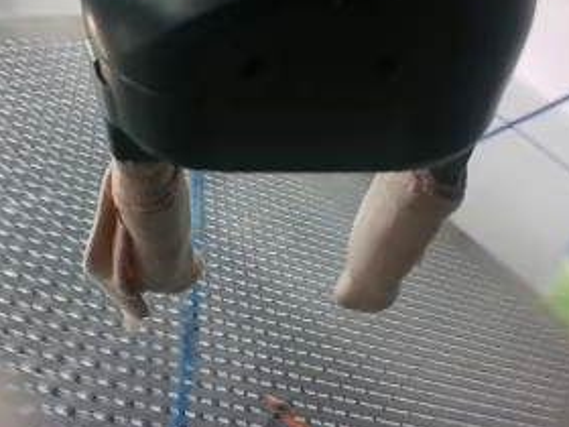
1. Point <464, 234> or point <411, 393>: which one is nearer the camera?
point <411, 393>
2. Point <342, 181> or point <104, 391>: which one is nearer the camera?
point <104, 391>
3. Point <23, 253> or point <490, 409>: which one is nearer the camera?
point <23, 253>
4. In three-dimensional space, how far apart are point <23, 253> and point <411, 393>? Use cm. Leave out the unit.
38.4
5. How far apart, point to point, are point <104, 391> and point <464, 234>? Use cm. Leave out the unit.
60.7
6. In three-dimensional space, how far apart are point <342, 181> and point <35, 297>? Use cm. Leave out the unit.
48.1
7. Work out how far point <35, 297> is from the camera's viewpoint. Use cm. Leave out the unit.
48.1
